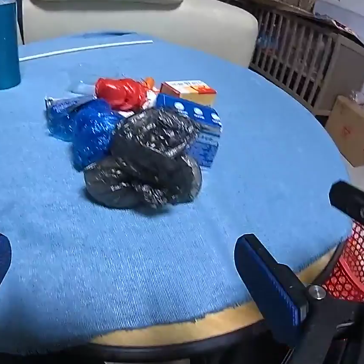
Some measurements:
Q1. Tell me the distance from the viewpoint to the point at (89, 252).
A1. Close to 19.8 cm.

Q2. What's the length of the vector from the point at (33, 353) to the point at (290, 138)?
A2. Roughly 46.0 cm in a straight line.

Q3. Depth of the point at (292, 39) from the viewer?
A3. Estimated at 186.5 cm.

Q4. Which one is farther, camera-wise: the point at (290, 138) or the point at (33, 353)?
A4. Probably the point at (290, 138).

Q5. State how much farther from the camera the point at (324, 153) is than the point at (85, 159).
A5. 18.3 cm behind.

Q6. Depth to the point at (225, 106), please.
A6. Around 46.8 cm.

